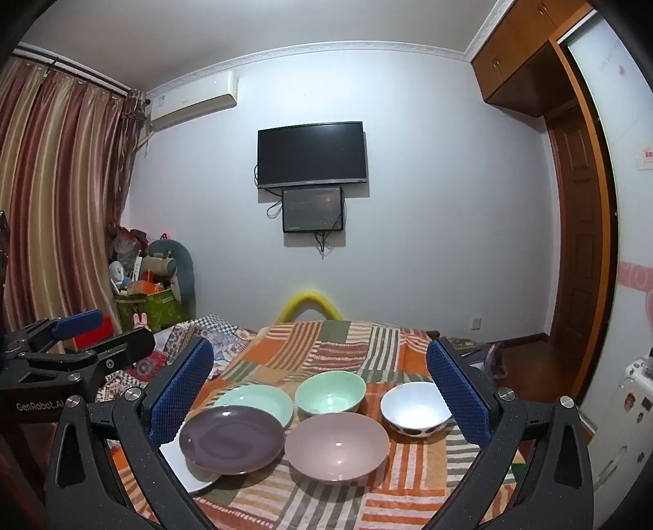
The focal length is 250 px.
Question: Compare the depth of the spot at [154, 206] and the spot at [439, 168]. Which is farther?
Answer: The spot at [154, 206] sits farther back.

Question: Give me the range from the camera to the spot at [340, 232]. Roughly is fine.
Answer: About 1.7 metres from the camera.

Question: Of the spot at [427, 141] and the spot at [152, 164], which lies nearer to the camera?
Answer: That would be the spot at [427, 141].

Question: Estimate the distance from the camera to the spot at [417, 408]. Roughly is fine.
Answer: Estimated at 0.4 metres.

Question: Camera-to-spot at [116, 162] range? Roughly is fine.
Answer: 1.5 metres.

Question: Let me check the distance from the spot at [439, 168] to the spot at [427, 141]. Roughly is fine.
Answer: Looks like 0.2 metres.

